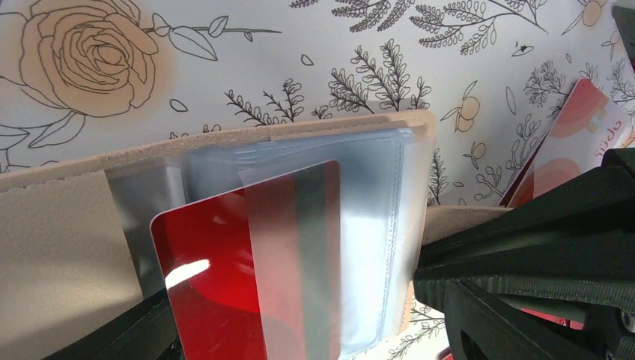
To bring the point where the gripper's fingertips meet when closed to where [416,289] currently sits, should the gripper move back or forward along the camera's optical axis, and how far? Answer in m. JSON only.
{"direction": "forward", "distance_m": 0.034}

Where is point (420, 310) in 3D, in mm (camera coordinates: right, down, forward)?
(50, 64, 158)

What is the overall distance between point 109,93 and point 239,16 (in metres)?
0.037

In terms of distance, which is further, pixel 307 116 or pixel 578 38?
pixel 578 38

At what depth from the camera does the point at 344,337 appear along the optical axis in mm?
126

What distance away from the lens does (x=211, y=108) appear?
88 millimetres

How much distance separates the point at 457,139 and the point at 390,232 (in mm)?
46

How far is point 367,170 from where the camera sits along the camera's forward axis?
101 millimetres

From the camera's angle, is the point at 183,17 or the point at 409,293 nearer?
the point at 183,17

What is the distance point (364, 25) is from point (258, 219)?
0.210 feet

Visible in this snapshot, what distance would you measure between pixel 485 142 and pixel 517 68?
3.0 cm

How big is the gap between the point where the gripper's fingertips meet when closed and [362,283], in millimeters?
27

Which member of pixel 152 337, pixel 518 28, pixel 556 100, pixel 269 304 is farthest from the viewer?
pixel 556 100

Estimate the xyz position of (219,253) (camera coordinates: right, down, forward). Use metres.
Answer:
(-0.025, 0.018, 0.080)

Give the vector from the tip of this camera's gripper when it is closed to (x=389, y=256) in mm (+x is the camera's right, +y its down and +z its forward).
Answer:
(24, -6, 25)

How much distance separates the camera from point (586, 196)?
0.112 metres

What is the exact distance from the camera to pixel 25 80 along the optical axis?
71 millimetres

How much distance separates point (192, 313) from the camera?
0.264 feet

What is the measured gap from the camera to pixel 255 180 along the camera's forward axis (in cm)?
8.4

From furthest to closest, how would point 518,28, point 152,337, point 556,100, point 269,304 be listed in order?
1. point 556,100
2. point 518,28
3. point 269,304
4. point 152,337

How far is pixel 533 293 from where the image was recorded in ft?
0.339

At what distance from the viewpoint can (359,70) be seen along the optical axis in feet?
0.329

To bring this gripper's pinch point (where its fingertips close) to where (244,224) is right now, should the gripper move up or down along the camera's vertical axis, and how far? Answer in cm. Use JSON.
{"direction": "up", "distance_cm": 2.3}

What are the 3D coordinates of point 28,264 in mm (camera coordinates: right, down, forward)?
(-66, 19, 72)

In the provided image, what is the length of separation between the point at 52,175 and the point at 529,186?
0.593ft

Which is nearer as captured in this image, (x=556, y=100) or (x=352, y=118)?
(x=352, y=118)

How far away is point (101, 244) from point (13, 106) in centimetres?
3.6
